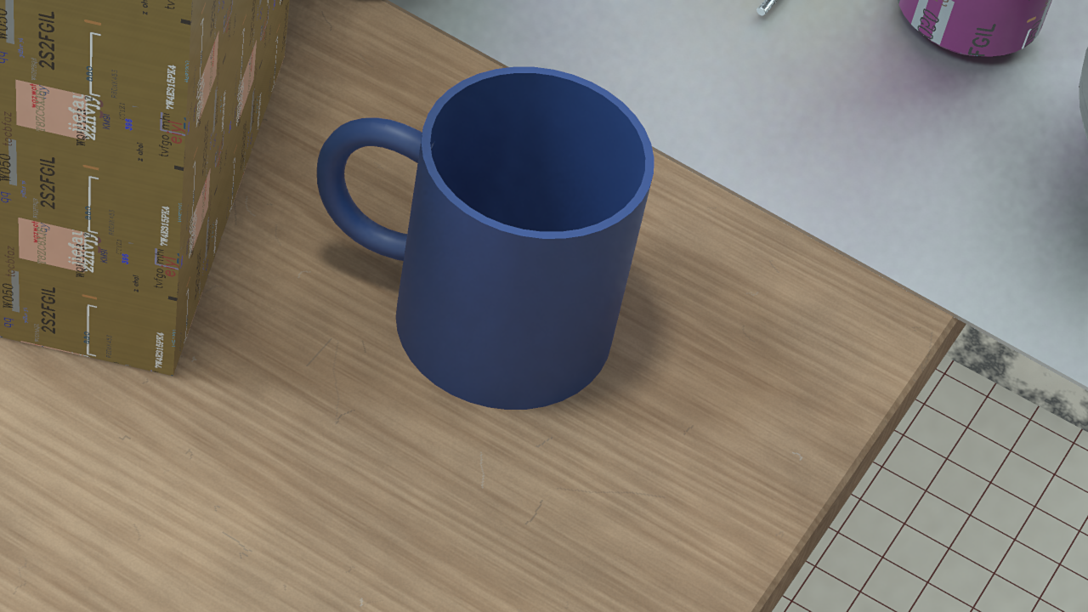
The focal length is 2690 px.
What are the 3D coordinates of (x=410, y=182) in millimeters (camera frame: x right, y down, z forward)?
(-50, -46, 1011)

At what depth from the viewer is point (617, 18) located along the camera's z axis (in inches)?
42.57

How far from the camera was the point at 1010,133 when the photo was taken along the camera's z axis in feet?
3.508

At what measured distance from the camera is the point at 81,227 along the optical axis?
886mm

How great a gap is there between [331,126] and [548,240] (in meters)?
0.173

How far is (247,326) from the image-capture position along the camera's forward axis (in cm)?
95.6

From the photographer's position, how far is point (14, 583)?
874mm

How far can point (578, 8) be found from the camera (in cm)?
108.2

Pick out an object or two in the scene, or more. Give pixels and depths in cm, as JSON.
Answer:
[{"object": "mug", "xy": [490, 275], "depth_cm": 89.6}]

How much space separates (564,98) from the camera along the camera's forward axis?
0.934 meters

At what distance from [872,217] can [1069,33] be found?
0.480 feet

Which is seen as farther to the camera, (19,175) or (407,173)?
(407,173)

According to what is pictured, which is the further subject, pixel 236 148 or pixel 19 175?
pixel 236 148

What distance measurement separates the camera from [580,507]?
92.5 centimetres

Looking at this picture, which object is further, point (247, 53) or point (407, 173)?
point (407, 173)

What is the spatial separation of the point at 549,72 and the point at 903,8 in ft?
0.738

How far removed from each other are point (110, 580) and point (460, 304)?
0.148 m

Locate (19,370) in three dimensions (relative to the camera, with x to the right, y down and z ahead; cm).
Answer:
(-18.1, 2.2, 93.0)
